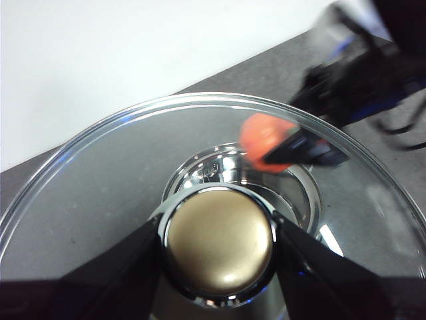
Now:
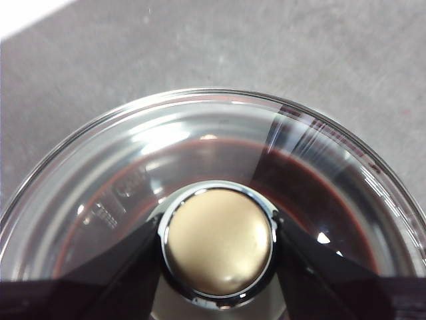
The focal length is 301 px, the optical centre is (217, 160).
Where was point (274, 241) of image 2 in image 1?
moved
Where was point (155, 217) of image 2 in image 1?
on the gripper
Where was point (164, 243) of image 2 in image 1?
moved
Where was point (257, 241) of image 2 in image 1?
moved
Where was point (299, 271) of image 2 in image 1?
on the gripper
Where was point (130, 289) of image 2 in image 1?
on the gripper
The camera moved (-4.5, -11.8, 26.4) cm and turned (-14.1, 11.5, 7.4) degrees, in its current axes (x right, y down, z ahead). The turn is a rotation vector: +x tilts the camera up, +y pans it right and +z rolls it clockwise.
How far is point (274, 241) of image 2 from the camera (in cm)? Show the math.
Same point in image 1: it moved, so can't triangulate
Estimated depth ≈ 11.2 cm
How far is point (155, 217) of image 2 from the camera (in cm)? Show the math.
Same point in image 1: it moves with the camera, so can't triangulate
Estimated depth ≈ 12.3 cm
